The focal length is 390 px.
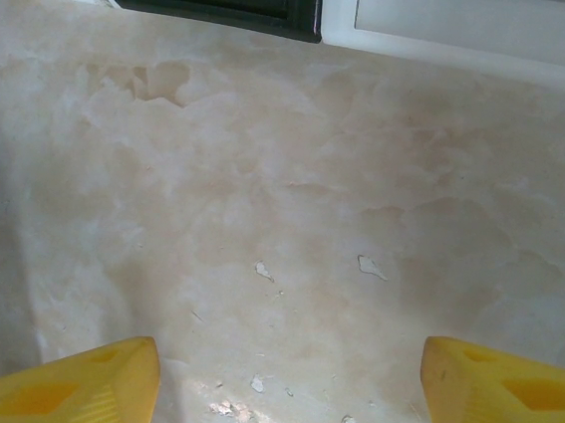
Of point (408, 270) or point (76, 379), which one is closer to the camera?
point (76, 379)

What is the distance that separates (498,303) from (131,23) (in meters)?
0.259

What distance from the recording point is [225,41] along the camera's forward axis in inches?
8.83

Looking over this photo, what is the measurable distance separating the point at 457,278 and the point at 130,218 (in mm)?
174

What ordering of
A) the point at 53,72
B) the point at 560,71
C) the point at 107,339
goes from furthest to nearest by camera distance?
the point at 53,72 > the point at 107,339 > the point at 560,71

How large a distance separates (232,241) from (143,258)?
0.053 m

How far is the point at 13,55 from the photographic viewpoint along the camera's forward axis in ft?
0.888

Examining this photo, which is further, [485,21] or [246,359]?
[246,359]

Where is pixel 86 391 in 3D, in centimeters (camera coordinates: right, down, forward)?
(-3.4, 3.1, 6.8)

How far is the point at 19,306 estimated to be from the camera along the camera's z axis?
9.31 inches

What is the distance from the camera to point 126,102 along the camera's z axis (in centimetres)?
23.7

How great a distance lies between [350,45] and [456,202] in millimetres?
85

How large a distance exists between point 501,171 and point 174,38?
19.5 centimetres

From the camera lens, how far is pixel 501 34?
145 millimetres

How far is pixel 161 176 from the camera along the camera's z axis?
0.222 meters

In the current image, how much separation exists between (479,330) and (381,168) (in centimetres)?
8.4

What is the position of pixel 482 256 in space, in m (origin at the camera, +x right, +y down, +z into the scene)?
(0.088, 0.020, 0.171)

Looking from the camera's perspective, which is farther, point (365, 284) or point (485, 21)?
point (365, 284)

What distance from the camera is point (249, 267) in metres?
0.200

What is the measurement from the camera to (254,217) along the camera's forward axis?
20.3 cm

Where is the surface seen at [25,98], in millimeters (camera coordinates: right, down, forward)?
(-172, -76, 261)

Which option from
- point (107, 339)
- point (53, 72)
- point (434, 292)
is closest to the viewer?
point (434, 292)

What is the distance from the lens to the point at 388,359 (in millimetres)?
175
